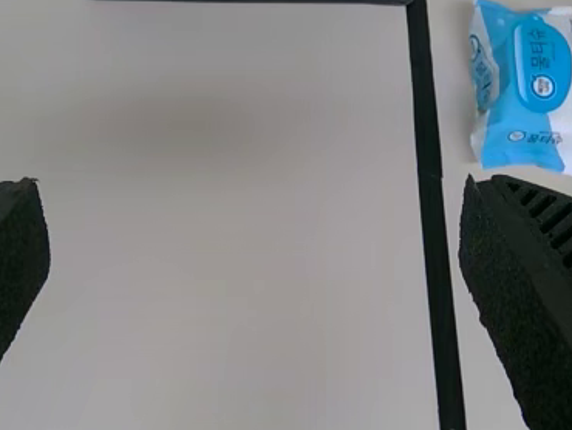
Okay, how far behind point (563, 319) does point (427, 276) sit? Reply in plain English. Measured from the camera, point (427, 276) sits behind point (563, 319) by 361 millimetres.
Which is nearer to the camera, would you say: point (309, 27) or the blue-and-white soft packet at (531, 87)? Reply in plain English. Of point (309, 27) and the blue-and-white soft packet at (531, 87), the one in front from the camera's view is the blue-and-white soft packet at (531, 87).
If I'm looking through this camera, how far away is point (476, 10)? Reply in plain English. The picture puts point (476, 10) at a depth of 469 millimetres.
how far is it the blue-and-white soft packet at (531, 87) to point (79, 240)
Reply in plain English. The blue-and-white soft packet at (531, 87) and point (79, 240) sit about 346 millimetres from each other.
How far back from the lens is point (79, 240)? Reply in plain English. From where the picture was taken, point (79, 240) is about 448 millimetres away.
